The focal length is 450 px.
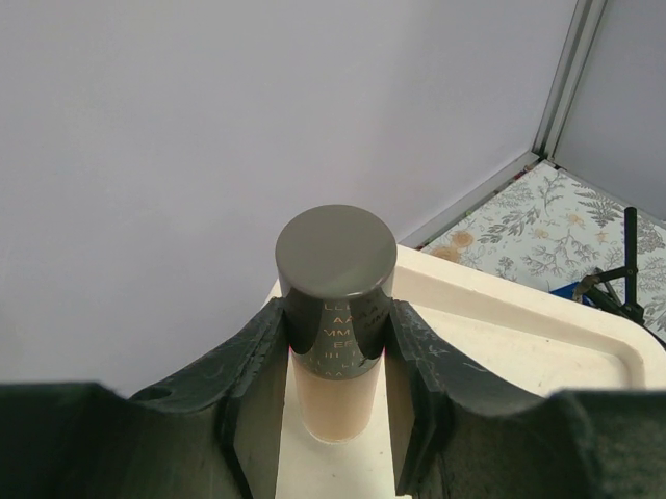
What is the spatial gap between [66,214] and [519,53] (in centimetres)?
52.3

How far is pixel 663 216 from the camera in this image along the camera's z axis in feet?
2.092

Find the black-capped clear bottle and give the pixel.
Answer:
(335, 272)

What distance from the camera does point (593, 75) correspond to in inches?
23.95

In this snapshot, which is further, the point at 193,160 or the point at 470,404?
the point at 193,160

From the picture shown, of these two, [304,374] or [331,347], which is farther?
[304,374]

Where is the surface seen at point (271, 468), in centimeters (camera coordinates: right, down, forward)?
(-1.4, 4.8, 9.8)

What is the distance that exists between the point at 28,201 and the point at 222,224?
0.146 m

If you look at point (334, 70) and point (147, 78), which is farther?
point (334, 70)

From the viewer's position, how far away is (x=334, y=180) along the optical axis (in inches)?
17.96

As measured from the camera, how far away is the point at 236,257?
42.9cm

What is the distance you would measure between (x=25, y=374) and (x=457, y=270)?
338 millimetres

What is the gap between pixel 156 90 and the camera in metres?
0.295

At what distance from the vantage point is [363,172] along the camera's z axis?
1.570 ft

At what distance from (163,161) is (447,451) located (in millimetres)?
311

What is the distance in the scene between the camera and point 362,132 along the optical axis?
1.453 ft

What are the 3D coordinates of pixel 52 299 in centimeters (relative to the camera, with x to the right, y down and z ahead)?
(-20.5, 3.7, 33.1)

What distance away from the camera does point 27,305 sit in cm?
32.2
